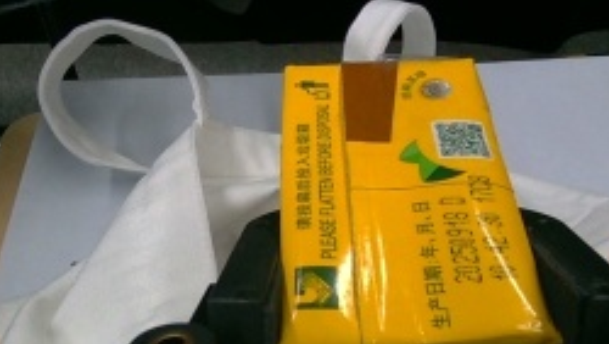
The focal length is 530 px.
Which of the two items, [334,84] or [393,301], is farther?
[334,84]

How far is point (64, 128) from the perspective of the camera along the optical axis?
0.981 feet

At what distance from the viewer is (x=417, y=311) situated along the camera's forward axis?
0.220 feet

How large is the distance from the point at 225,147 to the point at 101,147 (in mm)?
97

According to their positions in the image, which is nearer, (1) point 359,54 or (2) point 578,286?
(2) point 578,286

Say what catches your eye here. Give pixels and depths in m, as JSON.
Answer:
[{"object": "yellow carton", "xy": [405, 274], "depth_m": 0.070}]

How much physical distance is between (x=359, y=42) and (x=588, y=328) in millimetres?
206

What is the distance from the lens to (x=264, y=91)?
15.25 inches

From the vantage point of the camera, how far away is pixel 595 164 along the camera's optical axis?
33.8 cm

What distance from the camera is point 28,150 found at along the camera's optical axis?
376mm

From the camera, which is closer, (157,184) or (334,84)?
(334,84)

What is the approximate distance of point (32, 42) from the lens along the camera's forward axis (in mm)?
1506

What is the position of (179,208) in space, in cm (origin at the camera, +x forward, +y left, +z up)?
(19.7, 4.5, -1.4)

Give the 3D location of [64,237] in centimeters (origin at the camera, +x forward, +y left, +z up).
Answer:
(30.7, 13.3, -3.7)

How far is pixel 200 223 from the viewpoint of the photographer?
191 mm

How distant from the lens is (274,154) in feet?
0.94

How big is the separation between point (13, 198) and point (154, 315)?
0.740 ft

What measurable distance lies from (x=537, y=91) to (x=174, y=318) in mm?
326
